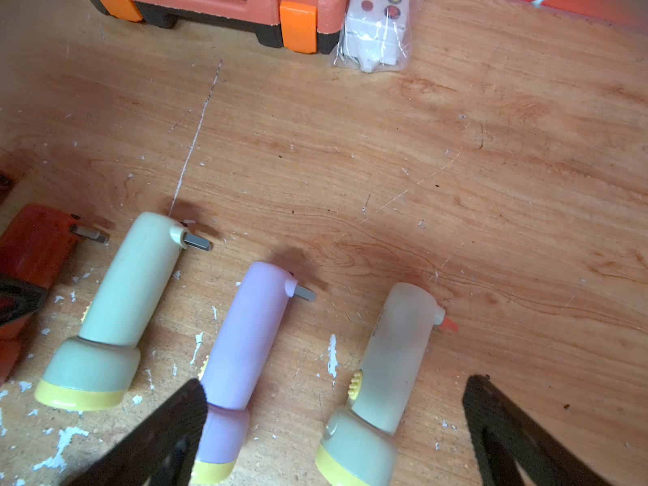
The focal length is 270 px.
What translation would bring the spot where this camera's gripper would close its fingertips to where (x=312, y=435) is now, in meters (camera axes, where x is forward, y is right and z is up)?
(0.101, -0.013, -0.079)

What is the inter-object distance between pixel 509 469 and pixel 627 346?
0.231m

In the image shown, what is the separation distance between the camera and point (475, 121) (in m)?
0.267

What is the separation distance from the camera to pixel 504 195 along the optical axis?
0.245m

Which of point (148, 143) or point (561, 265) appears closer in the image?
point (561, 265)

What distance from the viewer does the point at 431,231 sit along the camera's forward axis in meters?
0.236

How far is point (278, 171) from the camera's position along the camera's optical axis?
0.254 m

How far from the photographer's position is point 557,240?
233mm

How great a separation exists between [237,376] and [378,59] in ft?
0.969

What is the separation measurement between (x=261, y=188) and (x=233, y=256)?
0.062 meters

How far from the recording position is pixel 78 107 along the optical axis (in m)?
0.275

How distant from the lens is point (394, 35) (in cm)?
25.6

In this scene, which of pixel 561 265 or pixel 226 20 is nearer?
pixel 561 265

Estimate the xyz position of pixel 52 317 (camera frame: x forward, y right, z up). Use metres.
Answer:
(0.221, -0.210, -0.054)

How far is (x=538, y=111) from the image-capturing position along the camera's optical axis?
27.1 cm

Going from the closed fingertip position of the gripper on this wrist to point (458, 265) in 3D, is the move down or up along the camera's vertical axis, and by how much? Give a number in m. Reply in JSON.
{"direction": "up", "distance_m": 0.031}

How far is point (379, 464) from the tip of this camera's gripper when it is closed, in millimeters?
96

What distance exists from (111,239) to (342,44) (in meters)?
0.273

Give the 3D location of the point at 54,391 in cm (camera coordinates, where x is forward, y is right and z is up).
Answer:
(16.6, -15.6, -8.0)

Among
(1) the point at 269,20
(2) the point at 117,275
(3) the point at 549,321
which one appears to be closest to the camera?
(2) the point at 117,275

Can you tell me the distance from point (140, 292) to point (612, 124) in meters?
0.456

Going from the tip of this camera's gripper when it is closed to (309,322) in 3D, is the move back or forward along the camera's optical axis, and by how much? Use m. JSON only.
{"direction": "forward", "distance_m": 0.122}

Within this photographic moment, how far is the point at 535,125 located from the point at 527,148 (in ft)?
0.097

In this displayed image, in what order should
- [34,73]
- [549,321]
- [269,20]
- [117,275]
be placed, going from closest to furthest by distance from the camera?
[117,275] → [549,321] → [269,20] → [34,73]

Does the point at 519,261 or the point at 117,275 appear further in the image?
the point at 519,261

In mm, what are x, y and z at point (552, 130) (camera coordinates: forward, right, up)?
(264, 233, 107)

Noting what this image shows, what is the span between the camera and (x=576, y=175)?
0.820 ft
